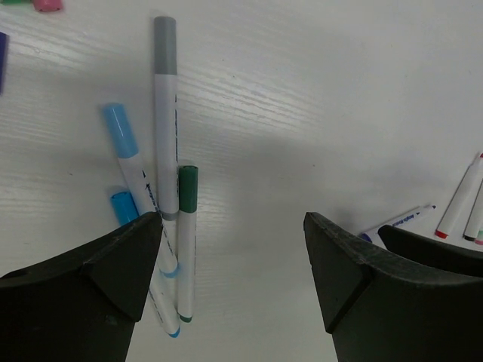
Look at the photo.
Query: is the blue cap seen at <115, 112> thinner than 1 in across
True or false?
Result: true
Query: How far does the pen seen at <164, 26> extend at its longest? I need it in inches. A rough figure will do.
Result: 5 in
Query: Determine whether the pen seen at <164, 26> is narrower than 0.91 in. True or false?
Result: true
